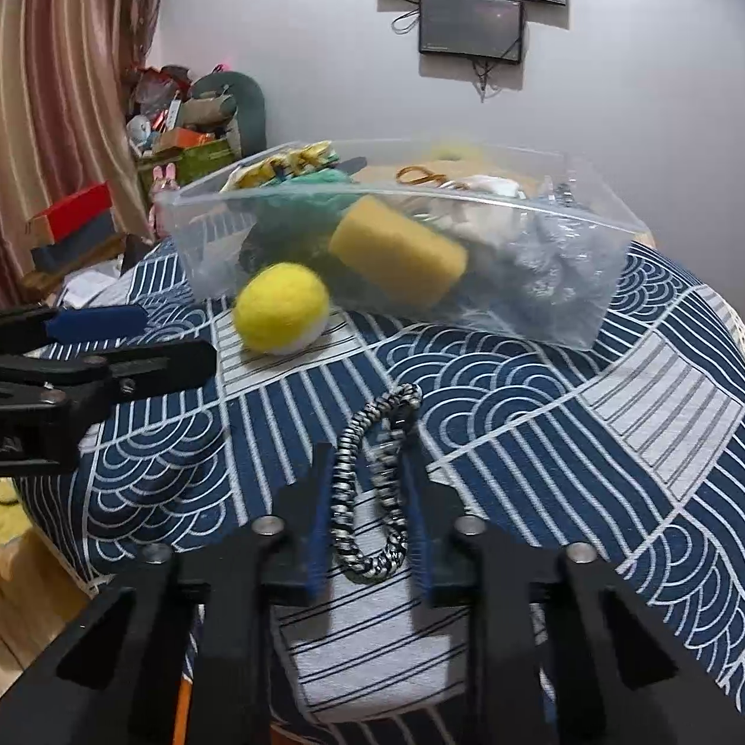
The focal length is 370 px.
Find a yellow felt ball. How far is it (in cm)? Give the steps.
Pixel: (280, 313)
Endpoints: (246, 347), (317, 275)
Span in pixels = √((317 − 246)² + (347 − 275)²) = 101 px
Actual span ≈ 4.7 cm
Depth = focal length × actual span ÷ span in pixels = 370 × 4.7 ÷ 101 = 17.2 cm
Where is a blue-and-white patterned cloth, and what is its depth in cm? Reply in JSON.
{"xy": [642, 446], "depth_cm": 11.8}
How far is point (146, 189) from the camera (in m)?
1.376
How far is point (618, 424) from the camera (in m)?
0.129
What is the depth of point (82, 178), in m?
1.150
